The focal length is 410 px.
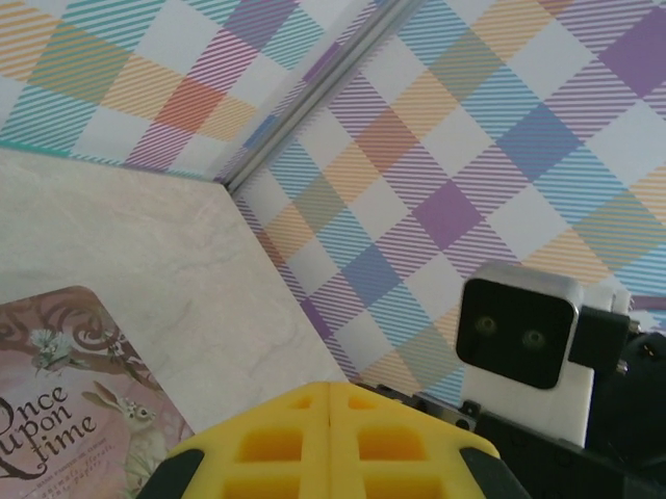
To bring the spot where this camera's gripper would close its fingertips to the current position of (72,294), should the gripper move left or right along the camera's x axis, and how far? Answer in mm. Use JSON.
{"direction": "left", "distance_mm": 208}

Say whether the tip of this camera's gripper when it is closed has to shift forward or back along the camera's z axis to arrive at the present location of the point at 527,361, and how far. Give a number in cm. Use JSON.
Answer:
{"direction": "forward", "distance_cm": 6.1}

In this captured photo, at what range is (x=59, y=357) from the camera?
0.959ft

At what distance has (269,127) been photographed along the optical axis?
81.1cm

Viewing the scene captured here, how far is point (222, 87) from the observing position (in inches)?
25.65

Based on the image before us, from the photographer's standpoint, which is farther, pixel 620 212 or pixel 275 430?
pixel 620 212

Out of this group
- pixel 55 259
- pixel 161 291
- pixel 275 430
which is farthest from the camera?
pixel 161 291

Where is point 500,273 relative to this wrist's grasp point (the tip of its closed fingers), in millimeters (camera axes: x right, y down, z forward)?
(68, -26, 70)

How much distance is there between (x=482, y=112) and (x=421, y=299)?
330mm

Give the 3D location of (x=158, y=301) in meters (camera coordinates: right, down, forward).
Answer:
(-0.210, 0.064, 0.508)

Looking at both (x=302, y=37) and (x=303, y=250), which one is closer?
(x=302, y=37)

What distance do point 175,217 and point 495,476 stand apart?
2.127 ft

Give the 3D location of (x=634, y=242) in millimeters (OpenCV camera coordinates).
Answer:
(439, -12, 578)

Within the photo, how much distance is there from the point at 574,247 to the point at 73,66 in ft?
2.363

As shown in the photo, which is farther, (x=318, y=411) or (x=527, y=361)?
(x=527, y=361)

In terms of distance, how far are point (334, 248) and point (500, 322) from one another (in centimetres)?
64.4

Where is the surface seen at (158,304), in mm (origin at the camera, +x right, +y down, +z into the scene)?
(-209, 66, 506)

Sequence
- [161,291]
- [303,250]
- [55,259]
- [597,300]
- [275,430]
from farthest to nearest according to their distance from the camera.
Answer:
[303,250], [161,291], [55,259], [597,300], [275,430]

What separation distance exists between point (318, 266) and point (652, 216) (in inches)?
21.27

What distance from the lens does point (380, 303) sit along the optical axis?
759mm

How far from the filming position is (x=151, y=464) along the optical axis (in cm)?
29.1

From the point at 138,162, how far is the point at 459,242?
0.551 metres

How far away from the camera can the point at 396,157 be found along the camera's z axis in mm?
735

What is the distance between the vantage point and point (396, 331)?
2.444ft

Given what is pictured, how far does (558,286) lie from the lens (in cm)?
15.0

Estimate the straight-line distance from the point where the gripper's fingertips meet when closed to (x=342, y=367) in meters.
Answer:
0.728

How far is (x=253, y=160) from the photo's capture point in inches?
33.12
